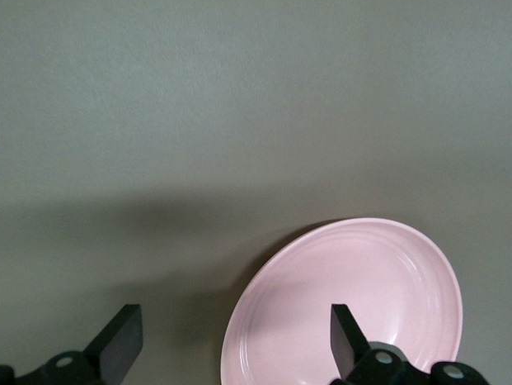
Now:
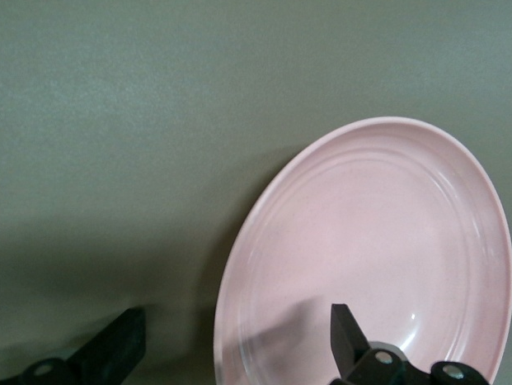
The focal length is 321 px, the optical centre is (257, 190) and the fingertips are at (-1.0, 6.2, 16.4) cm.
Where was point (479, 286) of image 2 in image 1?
[436, 318]
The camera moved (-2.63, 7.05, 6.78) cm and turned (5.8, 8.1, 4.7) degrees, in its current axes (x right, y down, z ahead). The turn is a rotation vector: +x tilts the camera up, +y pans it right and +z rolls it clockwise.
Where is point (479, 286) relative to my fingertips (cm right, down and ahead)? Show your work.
Match in image 1: (436, 318)
Lens distortion: small
Corrected for the turn = (436, 318) rotated by (-5.8, -8.1, -4.7) degrees = (397, 334)
Disparity in x = 397 - 479 = -82 px
Pixels from centre = 397 - 257 = 140 px
Depth = (focal length * move right - pixels from centre * move ahead) / disparity = (321 * (-2.63) - 140 * 6.78) / (-82) = (-844.23 - 949.2) / (-82) = -1793.43 / (-82) = 21.9 cm
Right of the camera: about 15.4 cm
Down from the camera: about 6.6 cm
Offset = (right, down, depth) - fingertips = (15.4, 6.6, 21.9) - (-1.0, 6.2, 16.4) = (16.4, 0.4, 5.5) cm
Is that point where the fingertips would close? no
